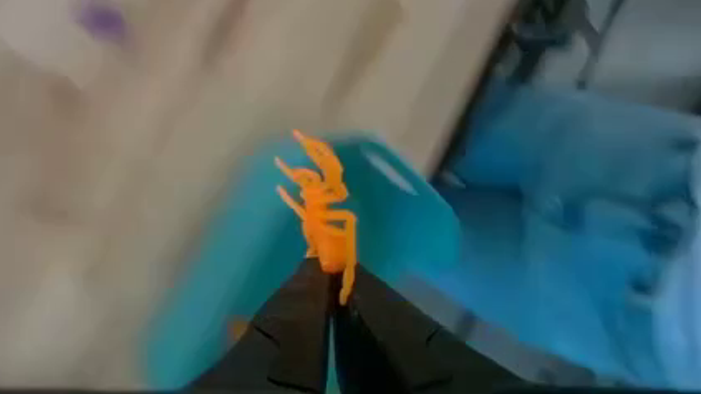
[request] Is the point at 143,237 in front of the point at 458,103, as seen from the camera?
1. No
2. Yes
[reply] 2
[request] Of the point at 524,63 and the point at 358,393, which has the smaller depth?
1. the point at 358,393
2. the point at 524,63
[reply] 1
[request] which is nearer, the point at 43,2 or the point at 695,28
1. the point at 43,2
2. the point at 695,28
[reply] 1
[request] What's the camera depth reading for the point at 539,58?
1. 25.5 inches
2. 12.7 inches
3. 18.0 inches
4. 36.1 inches
[reply] 3
[request] How far is the point at 43,2 located from the point at 695,28?
1. 69.0 inches
2. 109.5 inches
[reply] 2
